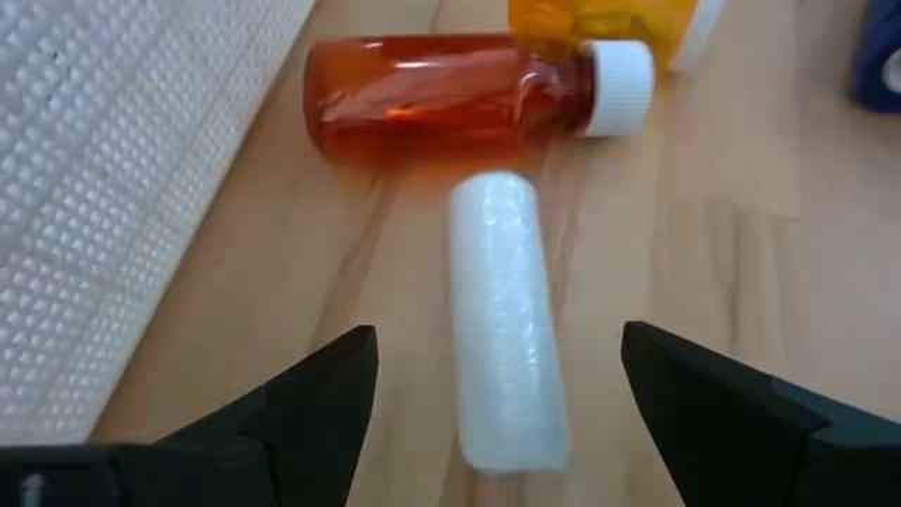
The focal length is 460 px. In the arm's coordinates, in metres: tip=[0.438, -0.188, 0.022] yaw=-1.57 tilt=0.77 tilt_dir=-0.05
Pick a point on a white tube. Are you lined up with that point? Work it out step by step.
White tube: pixel (511, 407)
Spot straight below the gripper: (494, 341)
Error right in the picture ≈ 0.003 m
Error up in the picture ≈ -0.015 m
Picture right, in the arm's axes = (cos(yaw), sin(yaw)) = (cos(-1.57), sin(-1.57)) = (0.001, -1.000)
Picture up, in the arm's axes = (-sin(yaw), cos(yaw)) = (1.000, 0.001)
Move = error right × picture right + error up × picture up = 0.003 × (0.001, -1.000) + (-0.015) × (1.000, 0.001) = (-0.015, -0.003) m
New position = tip + move = (0.438, -0.188) + (-0.015, -0.003) = (0.423, -0.191) m
Distance to move = √((-0.015)² + (-0.003)²) = 0.015 m
Lined up (within 0.02 m)? 0.015 < 0.02, so yes
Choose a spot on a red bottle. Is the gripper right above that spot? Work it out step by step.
Red bottle: pixel (432, 96)
Spot straight below the gripper: (494, 341)
Error right in the picture ≈ -0.017 m
Error up in the picture ≈ 0.075 m
Picture right, in the arm's axes = (cos(yaw), sin(yaw)) = (cos(-1.57), sin(-1.57)) = (0.001, -1.000)
Picture up, in the arm's axes = (-sin(yaw), cos(yaw)) = (1.000, 0.001)
Move = error right × picture right + error up × picture up = -0.017 × (0.001, -1.000) + 0.075 × (1.000, 0.001) = (0.075, 0.017) m
New position = tip + move = (0.438, -0.188) + (0.075, 0.017) = (0.513, -0.171) m
Distance to move = √(0.075² + 0.017²) = 0.077 m
Lined up (within 0.02 m)? 0.077 ≥ 0.02, so no
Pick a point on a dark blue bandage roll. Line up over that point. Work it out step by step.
Dark blue bandage roll: pixel (877, 65)
Spot straight below the gripper: (494, 341)
Error right in the picture ≈ 0.128 m
Error up in the picture ≈ 0.092 m
Picture right, in the arm's axes = (cos(yaw), sin(yaw)) = (cos(-1.57), sin(-1.57)) = (0.001, -1.000)
Picture up, in the arm's axes = (-sin(yaw), cos(yaw)) = (1.000, 0.001)
Move = error right × picture right + error up × picture up = 0.128 × (0.001, -1.000) + 0.092 × (1.000, 0.001) = (0.092, -0.128) m
New position = tip + move = (0.438, -0.188) + (0.092, -0.128) = (0.530, -0.316) m
Distance to move = √(0.092² + (-0.128)²) = 0.158 m
Lined up before moving (within 0.02 m)? 0.158 ≥ 0.02, so no
